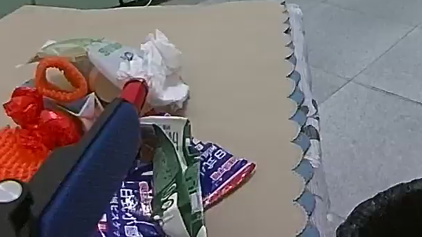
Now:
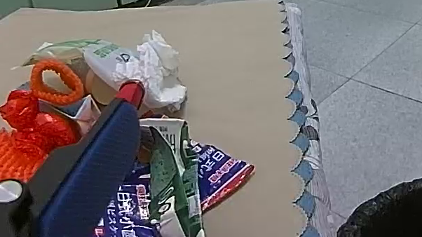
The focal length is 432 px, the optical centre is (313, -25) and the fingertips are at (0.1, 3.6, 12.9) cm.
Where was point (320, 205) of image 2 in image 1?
[320, 203]
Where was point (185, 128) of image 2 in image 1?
[188, 126]
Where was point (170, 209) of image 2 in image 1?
[173, 206]
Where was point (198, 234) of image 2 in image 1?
[200, 230]
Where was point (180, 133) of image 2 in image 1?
[183, 131]
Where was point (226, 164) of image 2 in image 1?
[227, 162]
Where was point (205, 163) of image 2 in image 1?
[207, 161]
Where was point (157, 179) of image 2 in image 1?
[160, 177]
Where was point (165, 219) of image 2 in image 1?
[167, 215]
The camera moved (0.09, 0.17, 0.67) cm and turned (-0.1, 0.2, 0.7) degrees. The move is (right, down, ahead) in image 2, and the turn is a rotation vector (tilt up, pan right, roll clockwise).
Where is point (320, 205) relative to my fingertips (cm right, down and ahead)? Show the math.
Match in image 1: (320, 203)
Lens distortion: too large to triangulate
Depth ≈ 30.5 cm
Right of the camera ≈ 0.6 cm
Down from the camera ≈ 18.1 cm
Offset = (right, down, depth) − fingertips = (0.6, 18.1, 30.5) − (0.1, 3.6, 12.9) = (0.5, 14.5, 17.6) cm
Between the fingers? no
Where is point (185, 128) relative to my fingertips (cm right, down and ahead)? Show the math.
Match in image 1: (188, 126)
Lens distortion: too large to triangulate
Depth ≈ 34.6 cm
Right of the camera ≈ -11.1 cm
Down from the camera ≈ 13.3 cm
Offset = (right, down, depth) − fingertips = (-11.1, 13.3, 34.6) − (0.1, 3.6, 12.9) = (-11.2, 9.7, 21.7) cm
Between the fingers? no
